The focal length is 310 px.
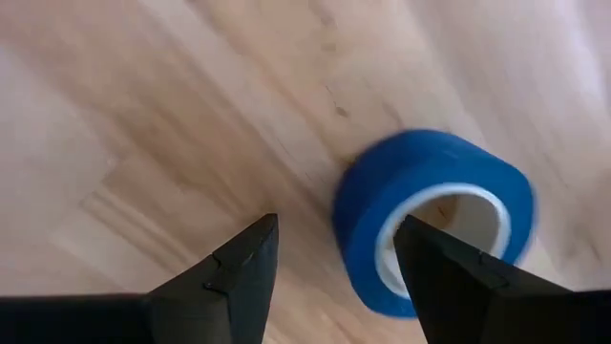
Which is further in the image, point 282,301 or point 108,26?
point 282,301

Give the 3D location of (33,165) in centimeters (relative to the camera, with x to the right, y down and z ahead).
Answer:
(-7.6, -0.2, 8.4)

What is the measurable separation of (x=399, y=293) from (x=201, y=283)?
6.9cm

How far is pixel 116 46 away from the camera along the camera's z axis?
0.076m

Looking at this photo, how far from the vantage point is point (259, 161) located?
0.299 feet

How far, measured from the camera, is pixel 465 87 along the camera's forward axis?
0.294 feet

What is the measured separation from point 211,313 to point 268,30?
0.216 ft

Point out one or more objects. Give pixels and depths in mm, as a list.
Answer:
- blue tape roll (434,215): 112 mm

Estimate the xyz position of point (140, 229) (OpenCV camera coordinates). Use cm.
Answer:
(-5.2, 1.8, 9.5)

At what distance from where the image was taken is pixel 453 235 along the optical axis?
0.111 m

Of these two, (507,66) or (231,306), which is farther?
(507,66)

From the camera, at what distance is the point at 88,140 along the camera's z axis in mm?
83

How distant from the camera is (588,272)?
12.5 cm

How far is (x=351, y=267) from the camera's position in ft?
0.305

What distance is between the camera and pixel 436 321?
79mm

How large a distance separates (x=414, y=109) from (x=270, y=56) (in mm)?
44

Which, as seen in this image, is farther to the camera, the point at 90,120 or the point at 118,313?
the point at 90,120
